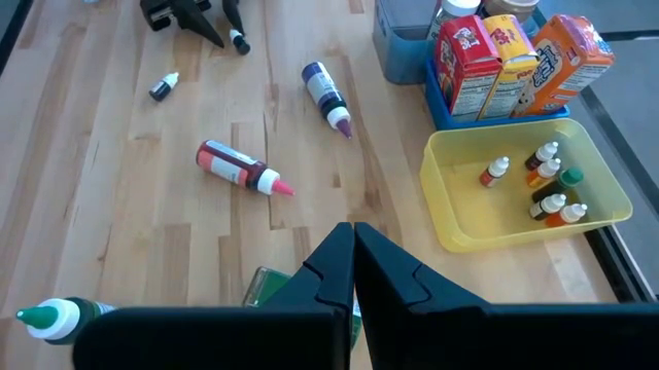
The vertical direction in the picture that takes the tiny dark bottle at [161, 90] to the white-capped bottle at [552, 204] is down.
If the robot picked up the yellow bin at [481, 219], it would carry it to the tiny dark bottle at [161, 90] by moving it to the left in the frame.
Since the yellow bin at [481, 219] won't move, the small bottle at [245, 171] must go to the right in the image to meet it.
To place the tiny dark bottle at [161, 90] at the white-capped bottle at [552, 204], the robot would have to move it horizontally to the right in the image.
